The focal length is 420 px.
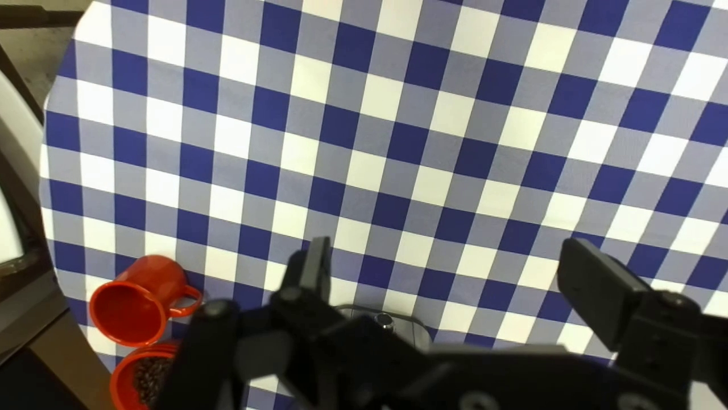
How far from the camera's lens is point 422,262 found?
537 millimetres

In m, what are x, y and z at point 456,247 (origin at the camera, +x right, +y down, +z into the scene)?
(0.117, 0.052, 0.527)

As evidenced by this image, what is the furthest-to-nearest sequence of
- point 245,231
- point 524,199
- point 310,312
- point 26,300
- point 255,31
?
point 26,300, point 245,231, point 524,199, point 255,31, point 310,312

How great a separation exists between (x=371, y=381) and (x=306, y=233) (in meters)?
0.455

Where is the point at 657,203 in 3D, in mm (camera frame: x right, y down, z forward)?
(346, -3, 493)

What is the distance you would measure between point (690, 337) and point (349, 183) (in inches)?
16.71

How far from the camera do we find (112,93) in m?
0.482

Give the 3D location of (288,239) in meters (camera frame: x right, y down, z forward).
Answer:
(-0.097, 0.043, 0.536)

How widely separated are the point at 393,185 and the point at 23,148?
0.825 m

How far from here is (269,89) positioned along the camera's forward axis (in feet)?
1.541

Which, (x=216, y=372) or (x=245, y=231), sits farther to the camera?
(x=245, y=231)

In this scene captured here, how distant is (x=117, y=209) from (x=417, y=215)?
38.3 centimetres

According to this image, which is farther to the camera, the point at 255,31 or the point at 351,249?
the point at 351,249

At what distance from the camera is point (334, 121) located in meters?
0.478

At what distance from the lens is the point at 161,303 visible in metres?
0.495

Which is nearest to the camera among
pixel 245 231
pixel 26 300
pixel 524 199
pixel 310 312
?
pixel 310 312

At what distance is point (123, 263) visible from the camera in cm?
56.4

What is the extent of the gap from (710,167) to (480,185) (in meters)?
0.256

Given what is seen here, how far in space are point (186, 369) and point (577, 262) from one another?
12.9cm

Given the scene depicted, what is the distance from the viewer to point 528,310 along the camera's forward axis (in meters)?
0.553

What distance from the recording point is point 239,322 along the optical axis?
10.6 cm

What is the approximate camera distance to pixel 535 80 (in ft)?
1.481

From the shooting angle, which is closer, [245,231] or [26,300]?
[245,231]
